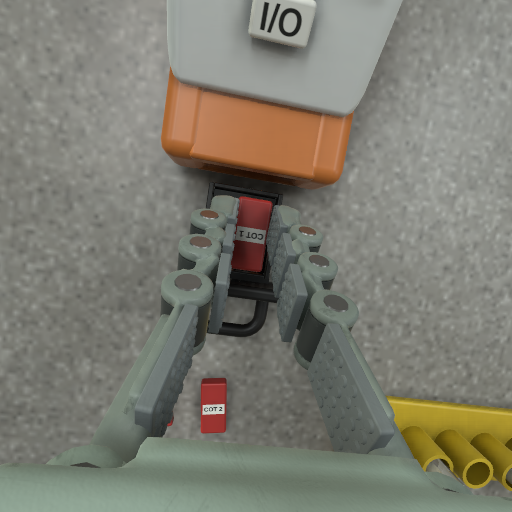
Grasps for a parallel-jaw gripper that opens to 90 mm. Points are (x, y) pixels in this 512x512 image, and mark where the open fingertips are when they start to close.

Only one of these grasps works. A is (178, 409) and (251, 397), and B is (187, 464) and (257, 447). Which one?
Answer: A

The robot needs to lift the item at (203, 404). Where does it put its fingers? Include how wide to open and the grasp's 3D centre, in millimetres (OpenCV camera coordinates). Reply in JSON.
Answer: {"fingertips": [[186, 403], [242, 402]], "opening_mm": 40, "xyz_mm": [-30, 106, 231]}

